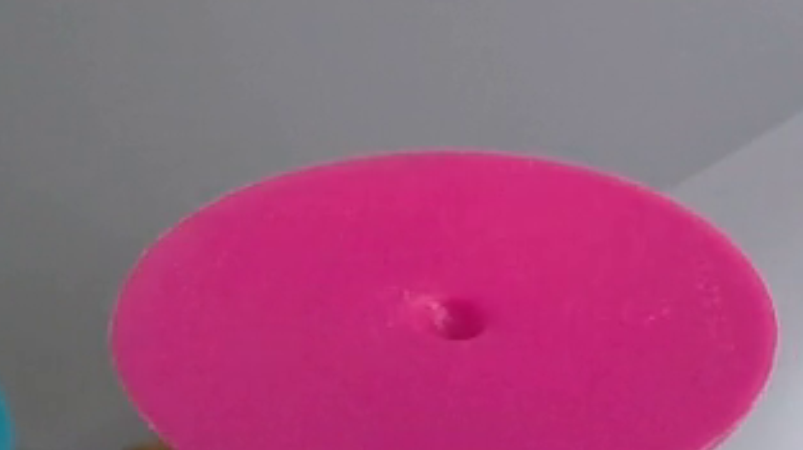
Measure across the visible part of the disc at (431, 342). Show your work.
True size ~ 6.9 cm
Endpoints: (113, 342), (776, 342)
Size in the image = 776 - 113 = 663 px
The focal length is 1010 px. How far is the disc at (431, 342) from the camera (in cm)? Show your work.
Distance = focal length * true size / size in the image = 1010 * 6.9 / 663 = 10.5 cm
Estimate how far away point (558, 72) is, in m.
0.783
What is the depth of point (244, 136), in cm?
70.3
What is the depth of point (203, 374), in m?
0.100
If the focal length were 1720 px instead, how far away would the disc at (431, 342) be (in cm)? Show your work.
Distance = focal length * true size / size in the image = 1720 * 6.9 / 663 = 17.9 cm
